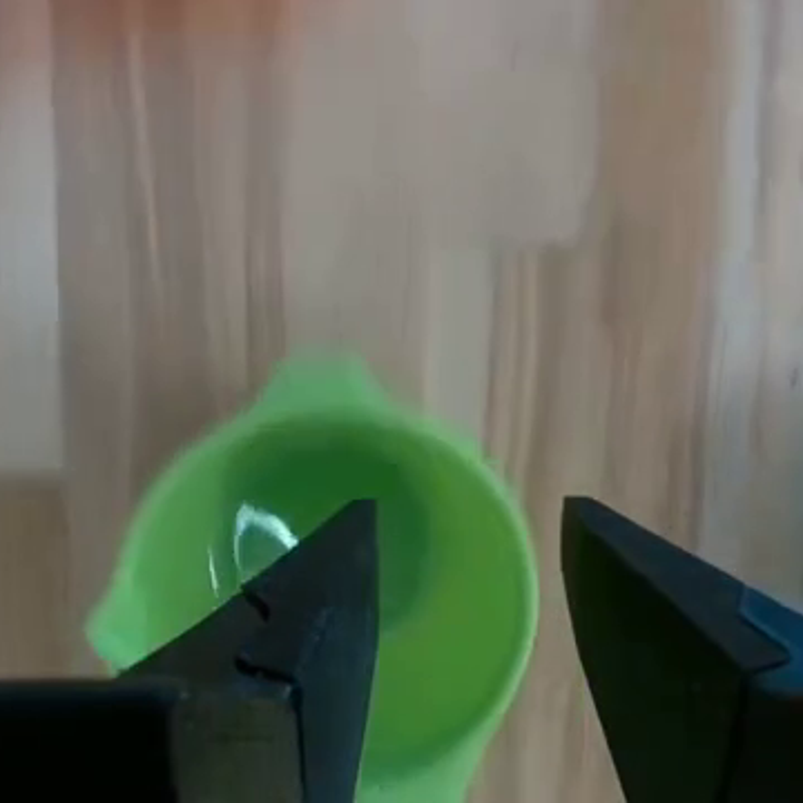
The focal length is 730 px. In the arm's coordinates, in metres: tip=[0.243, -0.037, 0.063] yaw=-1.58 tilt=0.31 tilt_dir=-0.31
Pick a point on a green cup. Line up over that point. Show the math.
Green cup: at (438, 565)
Going straight down, the gripper lands at: (448, 488)
Gap right in the picture ≈ 0.000 m
Gap up in the picture ≈ -0.023 m
Picture right, in the arm's axes = (cos(yaw), sin(yaw)) = (cos(-1.58), sin(-1.58)) = (-0.009, -1.000)
Picture up, in the arm's axes = (-sin(yaw), cos(yaw)) = (1.000, -0.009)
Move = gap right * picture right + gap up * picture up = 0.000 * (-0.009, -1.000) + (-0.023) * (1.000, -0.009) = (-0.023, 0.000) m
New position = tip + move = (0.243, -0.037) + (-0.023, 0.000) = (0.220, -0.037) m
Distance to move = sqrt((-0.023)^2 + 0.000^2) = 0.023 m
Lined up before moving (within 0.02 m)? 0.023 >= 0.02, so no
